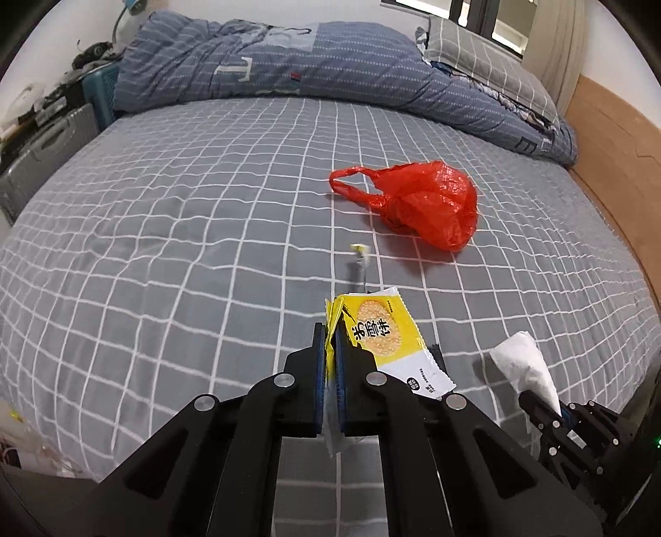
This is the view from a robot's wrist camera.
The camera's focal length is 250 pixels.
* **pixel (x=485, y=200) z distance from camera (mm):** 402
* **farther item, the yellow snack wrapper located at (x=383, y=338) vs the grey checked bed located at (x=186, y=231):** grey checked bed
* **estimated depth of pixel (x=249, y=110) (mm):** 579
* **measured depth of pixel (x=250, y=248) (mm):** 258
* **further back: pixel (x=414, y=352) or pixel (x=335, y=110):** pixel (x=335, y=110)
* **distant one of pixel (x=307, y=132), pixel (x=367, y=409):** pixel (x=307, y=132)
